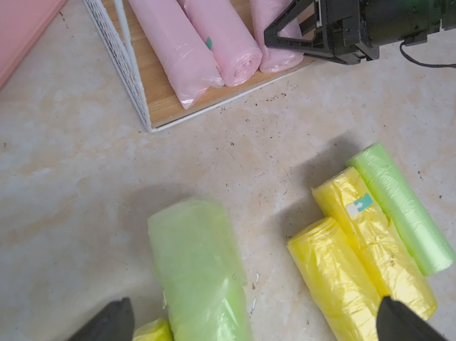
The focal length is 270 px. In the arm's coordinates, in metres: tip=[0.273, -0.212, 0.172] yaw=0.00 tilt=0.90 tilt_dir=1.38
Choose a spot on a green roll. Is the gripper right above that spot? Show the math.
Green roll: at (203, 276)
Spot straight below the gripper: (212, 294)
Offset right in the picture: about -0.007 m
Offset up in the picture: about 0.011 m
Picture right, in the arm's axes = (cos(yaw), sin(yaw)) = (cos(0.00), sin(0.00)) = (1.000, 0.000)
Picture up, in the arm's axes = (-sin(yaw), cos(yaw)) = (0.000, 1.000)
Move = offset right * picture right + offset up * picture up = -0.007 * (1.000, 0.000) + 0.011 * (0.000, 1.000) = (-0.007, 0.011) m
Goal = tip + move = (0.273, -0.212) + (-0.007, 0.011) = (0.266, -0.201) m
Length of the move = sqrt((-0.007)^2 + 0.011^2) = 0.013 m
Lined up (within 0.02 m)? 0.013 < 0.02, so yes
